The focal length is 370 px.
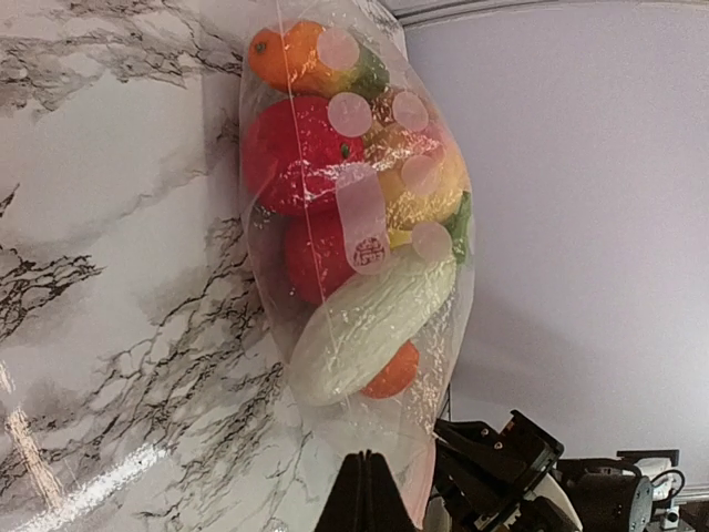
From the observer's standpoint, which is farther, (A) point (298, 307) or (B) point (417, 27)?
(B) point (417, 27)

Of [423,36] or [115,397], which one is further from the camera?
[423,36]

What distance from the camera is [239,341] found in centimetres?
23.8

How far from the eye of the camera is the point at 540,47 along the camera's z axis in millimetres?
519

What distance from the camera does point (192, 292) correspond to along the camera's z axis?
0.669ft

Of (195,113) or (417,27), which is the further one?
(417,27)

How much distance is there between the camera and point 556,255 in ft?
1.96

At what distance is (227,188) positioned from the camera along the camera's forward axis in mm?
229

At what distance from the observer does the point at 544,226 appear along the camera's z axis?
1.956ft

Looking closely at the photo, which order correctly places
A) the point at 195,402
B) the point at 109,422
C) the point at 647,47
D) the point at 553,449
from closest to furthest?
the point at 109,422
the point at 195,402
the point at 553,449
the point at 647,47

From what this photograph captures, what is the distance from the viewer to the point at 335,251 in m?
0.20

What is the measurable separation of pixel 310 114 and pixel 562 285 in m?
0.57

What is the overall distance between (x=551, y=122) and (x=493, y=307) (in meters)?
0.35

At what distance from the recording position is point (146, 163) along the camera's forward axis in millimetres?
174

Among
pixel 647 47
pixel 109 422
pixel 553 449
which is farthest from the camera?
pixel 647 47

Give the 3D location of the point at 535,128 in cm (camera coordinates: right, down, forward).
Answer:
(29.9, -25.0, 56.2)

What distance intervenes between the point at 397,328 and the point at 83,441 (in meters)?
0.17

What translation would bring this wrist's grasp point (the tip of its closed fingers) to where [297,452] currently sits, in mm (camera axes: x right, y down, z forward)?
(-54, 97, 194)

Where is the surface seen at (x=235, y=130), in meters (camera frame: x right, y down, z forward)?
(-0.086, -0.098, 0.234)

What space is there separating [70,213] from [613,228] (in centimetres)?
70.0

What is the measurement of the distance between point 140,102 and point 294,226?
0.11 m

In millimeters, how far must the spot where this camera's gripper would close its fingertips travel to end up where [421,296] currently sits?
127

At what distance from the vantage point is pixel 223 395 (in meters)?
0.22

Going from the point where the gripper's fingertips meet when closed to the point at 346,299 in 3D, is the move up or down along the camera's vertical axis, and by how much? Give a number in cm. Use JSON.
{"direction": "up", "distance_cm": 4.0}

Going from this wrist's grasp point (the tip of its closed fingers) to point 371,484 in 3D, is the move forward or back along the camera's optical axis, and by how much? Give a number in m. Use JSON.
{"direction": "back", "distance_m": 0.019}

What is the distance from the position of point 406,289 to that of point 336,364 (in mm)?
55

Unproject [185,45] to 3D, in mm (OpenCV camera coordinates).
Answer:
(-110, -143, 188)
